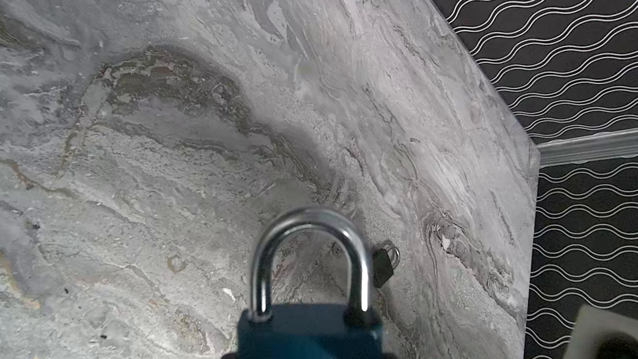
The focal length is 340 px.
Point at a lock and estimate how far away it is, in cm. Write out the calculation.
Position in the image: (308, 349)
Endpoints: (238, 335), (382, 335)
Apparent size = 382 - 238 = 144 px
Actual size ≈ 3.6 cm
Distance from the camera = focal length · actual size / apparent size = 340 · 3.6 / 144 = 8.5 cm
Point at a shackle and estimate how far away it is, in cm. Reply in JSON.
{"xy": [312, 217], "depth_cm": 8.7}
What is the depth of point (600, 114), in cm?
64.0
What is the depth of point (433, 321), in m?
0.448
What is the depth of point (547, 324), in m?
0.635
